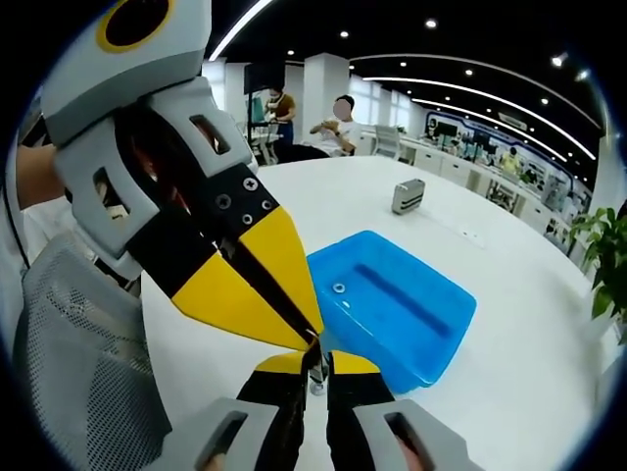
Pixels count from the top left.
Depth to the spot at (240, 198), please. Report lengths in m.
0.063m.

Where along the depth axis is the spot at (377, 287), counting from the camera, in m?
0.251m.

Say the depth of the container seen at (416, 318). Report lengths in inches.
8.3in.

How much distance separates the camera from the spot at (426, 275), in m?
0.209m.

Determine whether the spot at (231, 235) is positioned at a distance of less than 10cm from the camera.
Yep.

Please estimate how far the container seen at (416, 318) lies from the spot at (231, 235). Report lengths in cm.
22.4cm.

